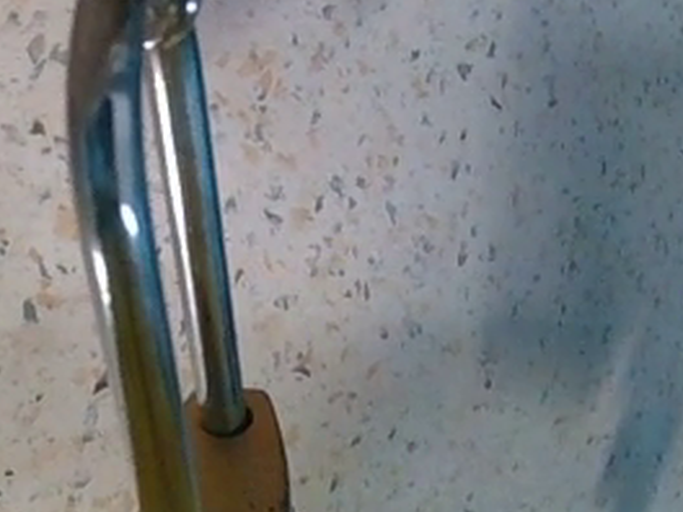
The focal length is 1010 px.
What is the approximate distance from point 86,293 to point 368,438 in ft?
0.22

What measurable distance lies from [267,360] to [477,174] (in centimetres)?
6.2

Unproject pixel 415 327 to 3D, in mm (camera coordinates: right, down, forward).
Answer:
(13, 13, 185)

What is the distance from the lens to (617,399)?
24.6cm

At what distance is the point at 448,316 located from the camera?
19.2 centimetres

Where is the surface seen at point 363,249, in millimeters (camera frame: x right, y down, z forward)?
(3, -1, 172)

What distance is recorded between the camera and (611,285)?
240mm

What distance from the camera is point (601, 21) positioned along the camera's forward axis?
0.23 m

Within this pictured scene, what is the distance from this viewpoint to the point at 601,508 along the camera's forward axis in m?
0.24

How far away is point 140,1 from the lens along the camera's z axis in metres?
0.06

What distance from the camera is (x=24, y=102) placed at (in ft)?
0.39

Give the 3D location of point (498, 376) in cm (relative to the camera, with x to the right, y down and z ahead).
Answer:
(3.0, 2.4, 20.7)

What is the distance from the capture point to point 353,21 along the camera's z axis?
165mm

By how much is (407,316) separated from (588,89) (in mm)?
75

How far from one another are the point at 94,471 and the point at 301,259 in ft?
0.16

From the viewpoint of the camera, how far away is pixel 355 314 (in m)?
0.17

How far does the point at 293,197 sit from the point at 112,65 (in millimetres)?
102
